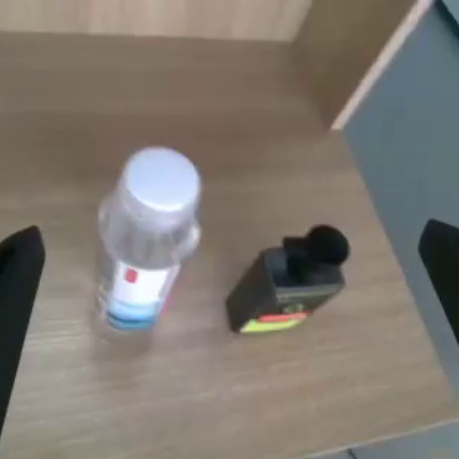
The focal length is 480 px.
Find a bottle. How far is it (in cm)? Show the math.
Pixel: (146, 242)
Endpoints: (98, 237), (199, 240)
Size in the image = √((199 - 98)² + (240 - 237)²) = 101 px
Physical size ≈ 5.6 cm
Distance from the camera = focal length · physical size / size in the image = 480 · 5.6 / 101 = 26.6 cm
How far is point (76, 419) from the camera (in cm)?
36.7
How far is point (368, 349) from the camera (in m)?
0.46
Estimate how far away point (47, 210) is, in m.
0.44
